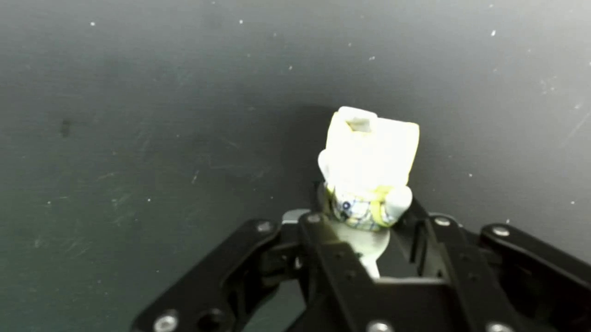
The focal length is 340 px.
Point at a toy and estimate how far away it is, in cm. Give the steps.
Position in the image: (371, 157)
Edges: (351, 227), (380, 118)
Size in the image = √((380 − 351)² + (227 − 118)²) = 113 px
Actual size ≈ 5.0 cm
Depth = focal length × actual size / size in the image = 340 × 5.0 / 113 = 15.0 cm
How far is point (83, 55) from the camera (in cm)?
15.7
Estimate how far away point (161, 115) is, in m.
0.167
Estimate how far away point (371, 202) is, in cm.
14.8
